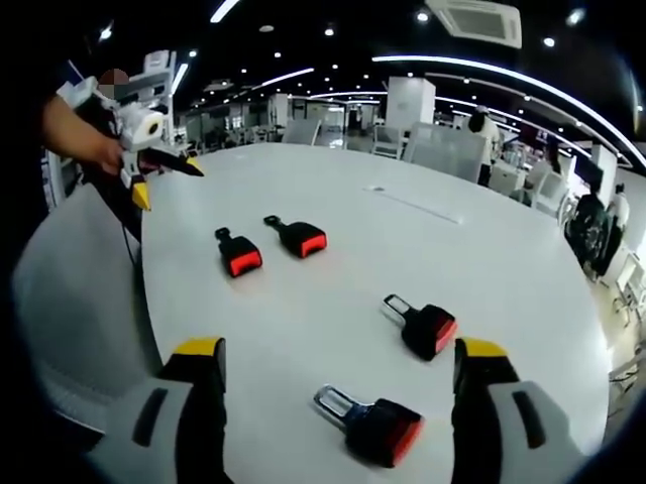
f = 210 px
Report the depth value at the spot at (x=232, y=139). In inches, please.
Estimated at 194.9 inches.
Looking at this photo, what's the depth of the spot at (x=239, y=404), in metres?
0.131 metres or so.
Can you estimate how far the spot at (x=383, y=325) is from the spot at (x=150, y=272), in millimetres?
It's about 351 millimetres.
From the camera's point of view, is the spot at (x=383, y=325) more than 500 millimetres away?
no
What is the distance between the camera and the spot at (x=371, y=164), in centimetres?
88.7 centimetres or so.
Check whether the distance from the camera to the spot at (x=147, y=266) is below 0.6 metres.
yes
